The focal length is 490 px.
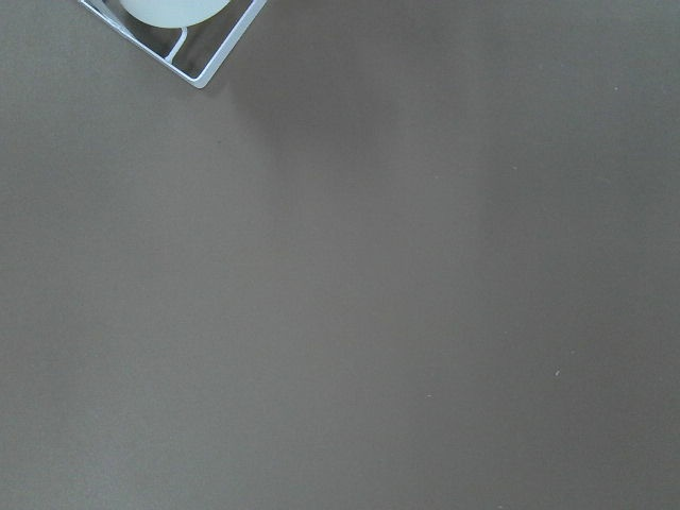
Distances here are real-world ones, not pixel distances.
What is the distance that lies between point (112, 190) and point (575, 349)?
34.2cm

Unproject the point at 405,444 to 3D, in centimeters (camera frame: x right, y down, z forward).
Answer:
(4.5, 13.0, 34.3)

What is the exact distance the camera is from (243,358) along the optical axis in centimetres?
34.4

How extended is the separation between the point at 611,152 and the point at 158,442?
1.233 feet

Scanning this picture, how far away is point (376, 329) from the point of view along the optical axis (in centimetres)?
34.4

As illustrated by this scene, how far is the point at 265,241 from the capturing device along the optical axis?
0.346 metres

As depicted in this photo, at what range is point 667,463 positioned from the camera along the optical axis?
1.124 ft

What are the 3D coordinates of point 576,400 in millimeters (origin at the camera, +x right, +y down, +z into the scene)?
(164, 99, 344)

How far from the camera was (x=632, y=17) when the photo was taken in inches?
13.74

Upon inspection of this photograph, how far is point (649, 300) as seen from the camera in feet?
1.132

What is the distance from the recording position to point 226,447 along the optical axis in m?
0.343

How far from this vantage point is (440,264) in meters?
0.345

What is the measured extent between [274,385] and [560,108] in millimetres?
279

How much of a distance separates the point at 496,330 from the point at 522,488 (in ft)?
0.362

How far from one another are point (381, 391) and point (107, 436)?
0.633 feet

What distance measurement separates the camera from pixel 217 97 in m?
0.348

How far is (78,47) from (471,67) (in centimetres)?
27.8

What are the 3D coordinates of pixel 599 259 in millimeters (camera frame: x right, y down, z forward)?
(181, 1, 345)
